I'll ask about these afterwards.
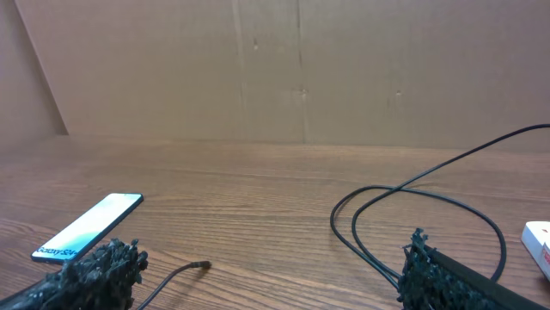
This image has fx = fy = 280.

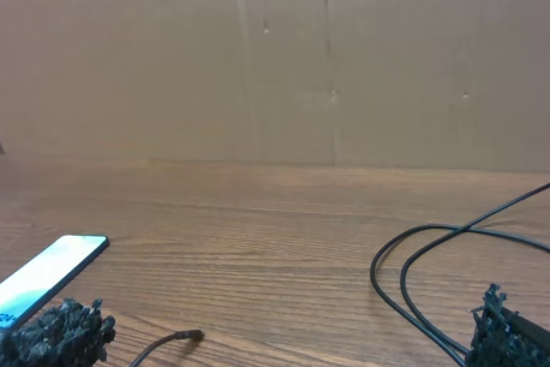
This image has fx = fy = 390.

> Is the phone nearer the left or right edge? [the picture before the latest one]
left
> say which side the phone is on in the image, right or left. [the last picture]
left
